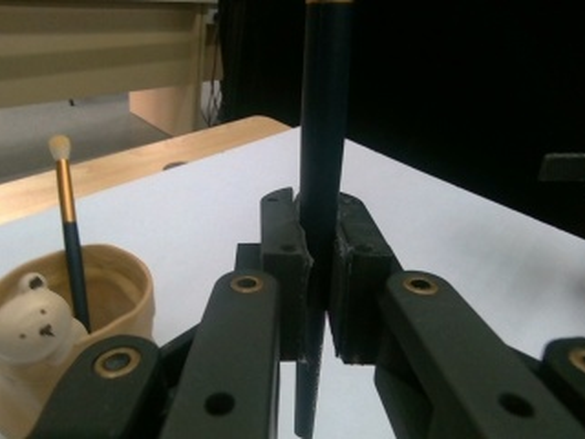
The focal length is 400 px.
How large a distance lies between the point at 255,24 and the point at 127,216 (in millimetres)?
1259

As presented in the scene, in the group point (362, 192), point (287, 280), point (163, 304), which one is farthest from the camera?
point (362, 192)

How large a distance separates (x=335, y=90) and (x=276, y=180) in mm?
399

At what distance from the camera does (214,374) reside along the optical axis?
0.05m

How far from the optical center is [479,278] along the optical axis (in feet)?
1.27

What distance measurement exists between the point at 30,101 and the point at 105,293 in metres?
1.48

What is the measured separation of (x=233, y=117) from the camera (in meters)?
1.60

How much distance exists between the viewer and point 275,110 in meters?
1.46

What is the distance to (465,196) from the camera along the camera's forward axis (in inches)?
20.58

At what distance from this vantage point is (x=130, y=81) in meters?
1.63

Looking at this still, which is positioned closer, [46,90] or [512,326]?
[512,326]

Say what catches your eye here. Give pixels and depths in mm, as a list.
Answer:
- dark handle [324, 138]: 82 mm
- cup [121, 291]: 222 mm

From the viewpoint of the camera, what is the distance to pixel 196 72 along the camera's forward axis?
1.80 m

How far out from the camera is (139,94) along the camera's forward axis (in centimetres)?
213.4

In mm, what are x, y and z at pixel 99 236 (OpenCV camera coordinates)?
(-168, 15, 334)

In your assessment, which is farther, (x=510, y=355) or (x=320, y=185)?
(x=320, y=185)

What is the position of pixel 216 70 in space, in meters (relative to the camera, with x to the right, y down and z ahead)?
(-0.353, -0.690, 1.817)
